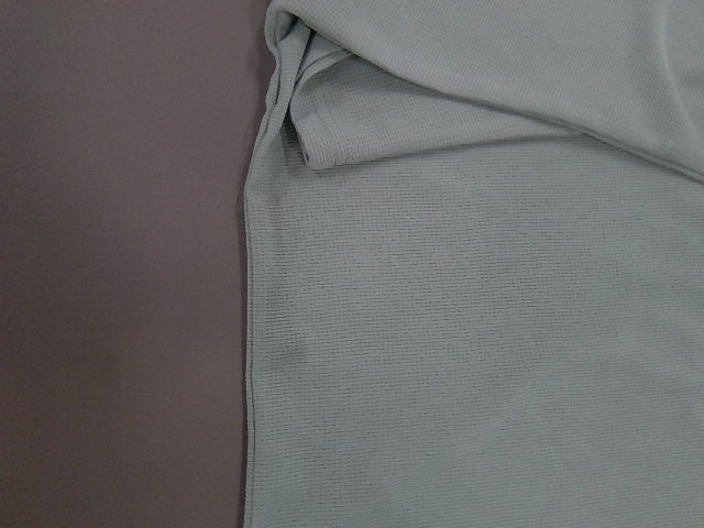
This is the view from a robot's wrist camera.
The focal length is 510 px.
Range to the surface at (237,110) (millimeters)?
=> 274 mm
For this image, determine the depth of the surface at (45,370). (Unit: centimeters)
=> 25.0 cm
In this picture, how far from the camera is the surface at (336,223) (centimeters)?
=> 27.5 cm
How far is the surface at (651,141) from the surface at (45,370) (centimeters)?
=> 35.2 cm
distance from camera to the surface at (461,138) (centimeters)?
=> 28.6 cm
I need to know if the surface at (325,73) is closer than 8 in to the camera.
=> no
